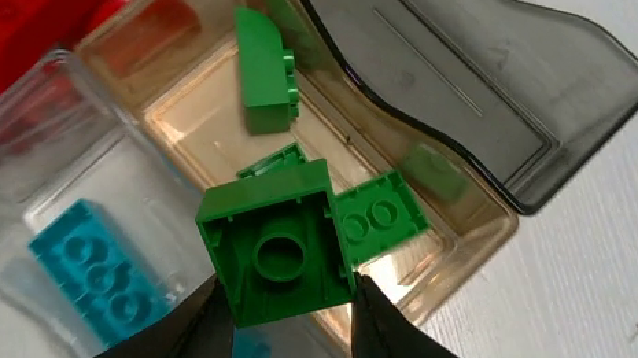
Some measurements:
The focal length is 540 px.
In this shot, the vertical image direction of the green brick at pixel 270,95 with respect to the green lego at pixel 268,229 is up.
Along the camera's depth axis, the green lego at pixel 268,229 relative to the green brick at pixel 270,95 is closer.
